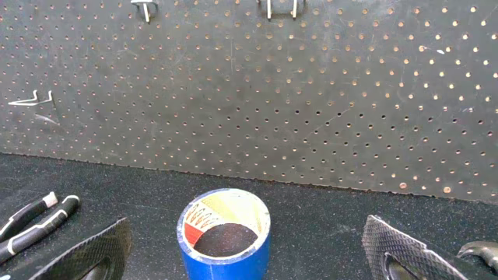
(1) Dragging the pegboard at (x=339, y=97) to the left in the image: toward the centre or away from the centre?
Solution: toward the centre
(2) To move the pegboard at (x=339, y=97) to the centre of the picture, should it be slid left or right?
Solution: left
